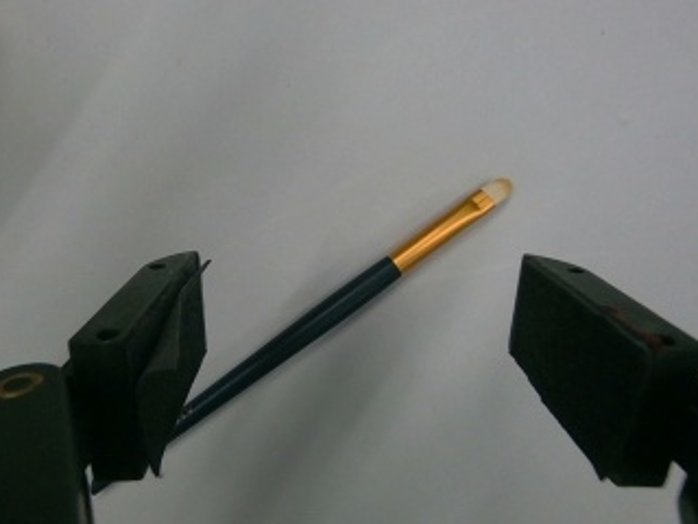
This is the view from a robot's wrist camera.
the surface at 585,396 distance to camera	8.2 cm
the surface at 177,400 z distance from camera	7.7 cm
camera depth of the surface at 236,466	13.5 cm
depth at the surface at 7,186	13.3 cm
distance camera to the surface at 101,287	13.4 cm
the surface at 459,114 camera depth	15.0 cm
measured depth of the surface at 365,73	14.8 cm
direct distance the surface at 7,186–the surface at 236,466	10.8 cm
